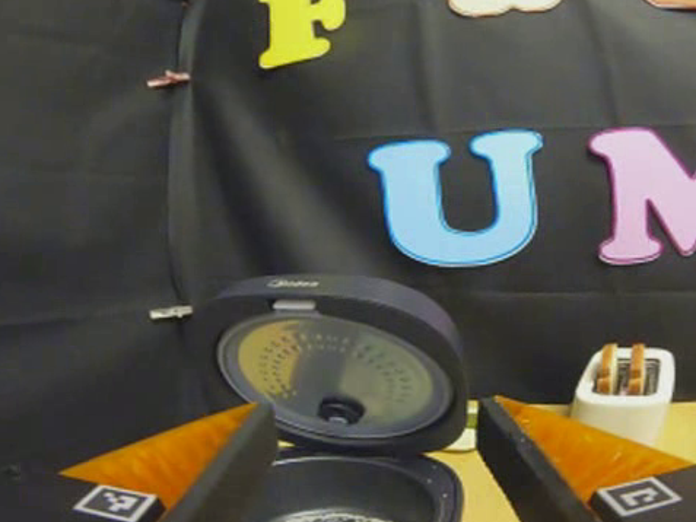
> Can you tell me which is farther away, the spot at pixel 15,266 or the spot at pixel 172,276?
spot at pixel 172,276
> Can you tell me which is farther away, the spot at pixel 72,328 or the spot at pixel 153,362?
spot at pixel 153,362
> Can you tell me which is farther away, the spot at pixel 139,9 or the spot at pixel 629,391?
spot at pixel 139,9
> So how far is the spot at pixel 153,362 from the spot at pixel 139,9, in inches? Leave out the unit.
42.1
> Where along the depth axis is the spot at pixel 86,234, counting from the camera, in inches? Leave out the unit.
37.3
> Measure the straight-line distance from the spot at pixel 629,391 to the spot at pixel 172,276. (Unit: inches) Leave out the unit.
41.1
